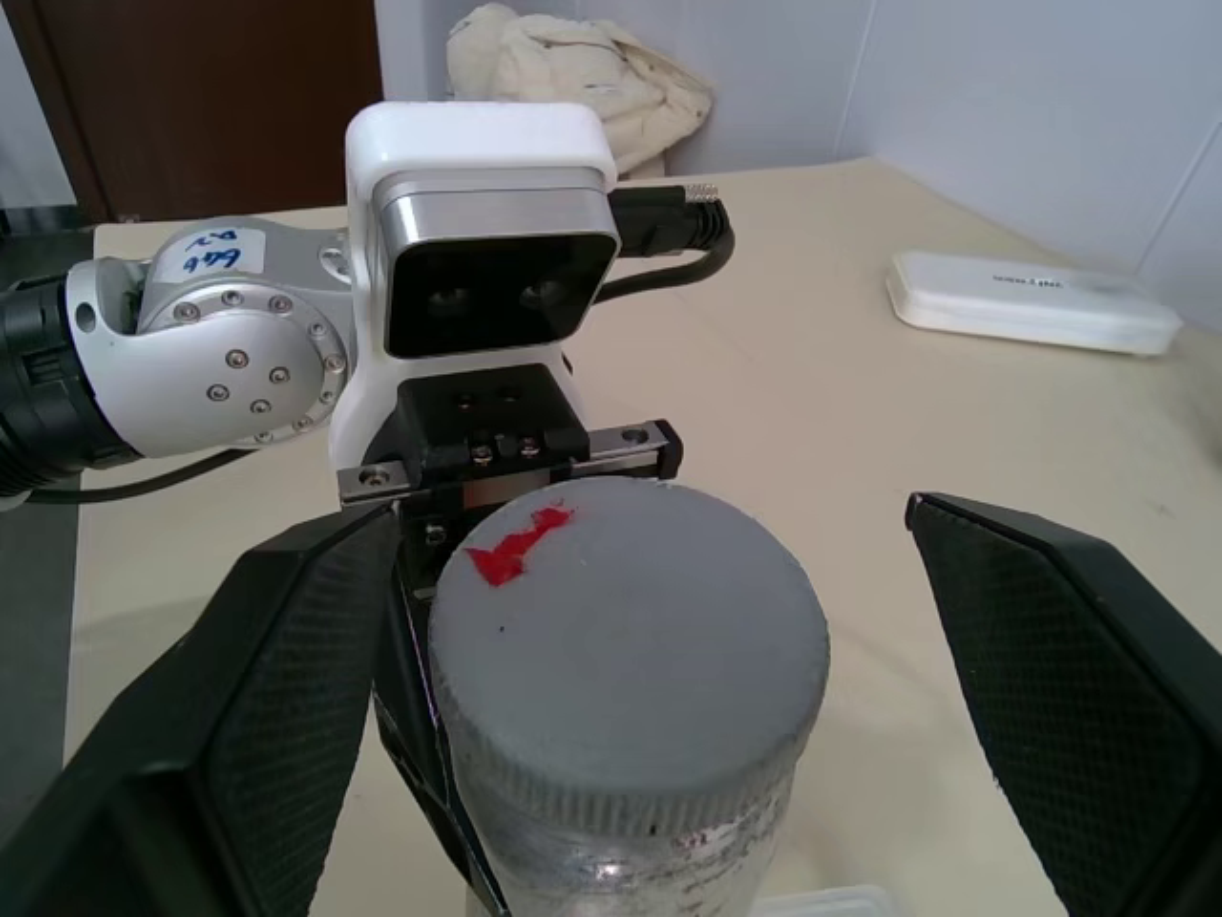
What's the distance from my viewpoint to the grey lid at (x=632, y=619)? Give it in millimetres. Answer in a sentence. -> Measured from the camera, the grey lid at (x=632, y=619) is 91 mm away.
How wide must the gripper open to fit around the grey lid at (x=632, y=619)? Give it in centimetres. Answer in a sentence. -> The grey lid at (x=632, y=619) measures 4.7 cm across.
